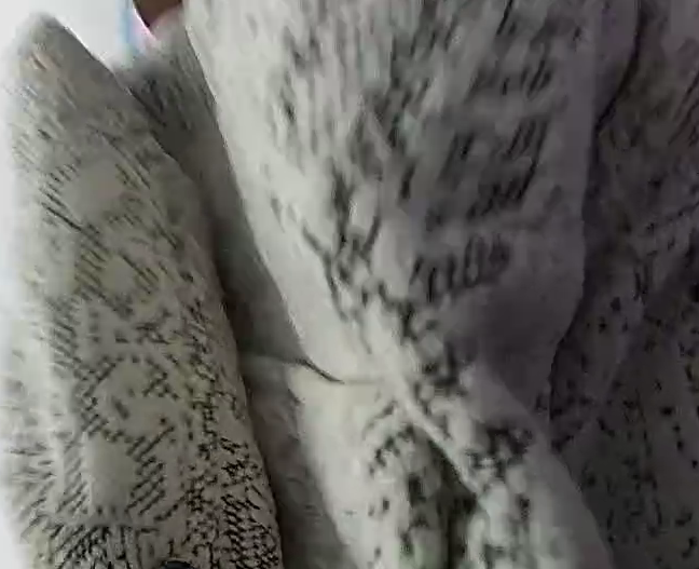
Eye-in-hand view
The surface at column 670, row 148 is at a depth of 3 in.
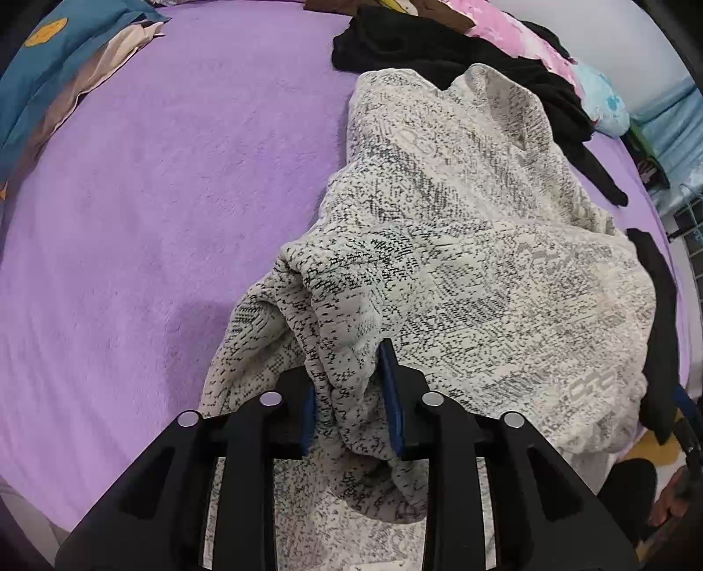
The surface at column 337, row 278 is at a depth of 4 in.
